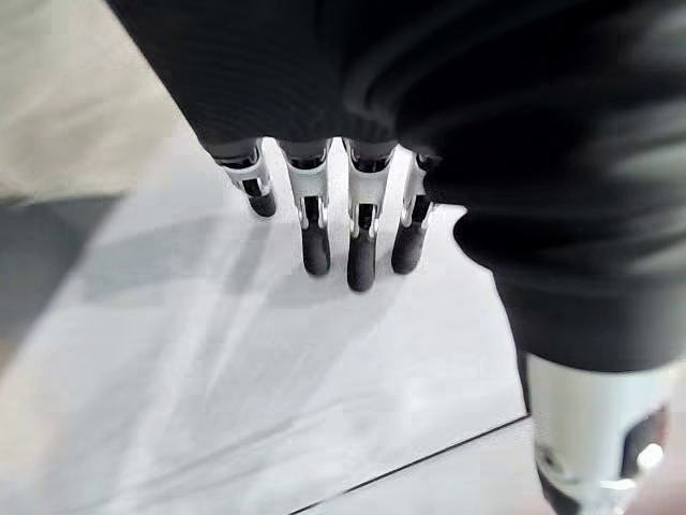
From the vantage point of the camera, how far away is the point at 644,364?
69mm

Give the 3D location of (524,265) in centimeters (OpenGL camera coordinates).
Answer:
(3.3, 0.2, -6.4)

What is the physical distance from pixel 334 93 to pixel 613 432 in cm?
9.9

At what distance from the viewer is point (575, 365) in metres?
0.076

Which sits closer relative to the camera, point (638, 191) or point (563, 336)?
point (638, 191)

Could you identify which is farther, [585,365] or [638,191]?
[585,365]

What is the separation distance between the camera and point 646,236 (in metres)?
0.054

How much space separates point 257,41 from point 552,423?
109 mm

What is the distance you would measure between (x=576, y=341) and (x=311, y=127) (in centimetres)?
7.5

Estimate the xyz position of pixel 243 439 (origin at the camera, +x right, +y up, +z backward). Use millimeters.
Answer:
(-80, -122, -253)

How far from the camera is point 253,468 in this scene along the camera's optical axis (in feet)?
0.852

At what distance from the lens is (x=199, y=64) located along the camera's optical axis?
0.065 m

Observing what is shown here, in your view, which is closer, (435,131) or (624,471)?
(435,131)

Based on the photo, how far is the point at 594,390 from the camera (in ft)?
0.250

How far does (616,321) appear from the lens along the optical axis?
63 millimetres

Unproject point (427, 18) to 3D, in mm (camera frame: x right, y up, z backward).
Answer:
(11, 36, -46)

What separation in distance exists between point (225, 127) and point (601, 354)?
10.2 cm

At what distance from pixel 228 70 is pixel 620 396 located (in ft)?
0.348

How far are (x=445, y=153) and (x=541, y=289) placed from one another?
1.27 inches

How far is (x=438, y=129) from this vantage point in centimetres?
6.1

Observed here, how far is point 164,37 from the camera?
6.1cm
